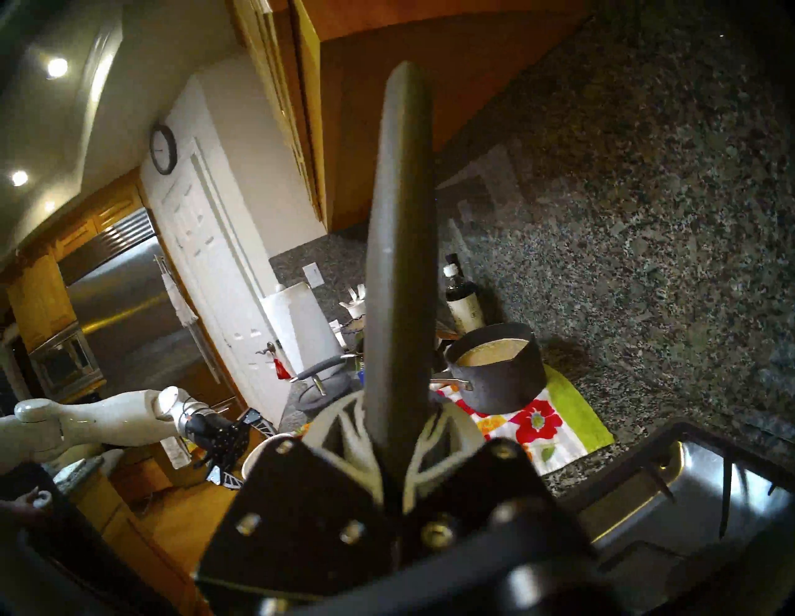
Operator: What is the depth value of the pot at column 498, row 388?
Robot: 43 cm
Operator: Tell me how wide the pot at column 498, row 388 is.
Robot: 16 cm
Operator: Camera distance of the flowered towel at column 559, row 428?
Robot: 37 cm
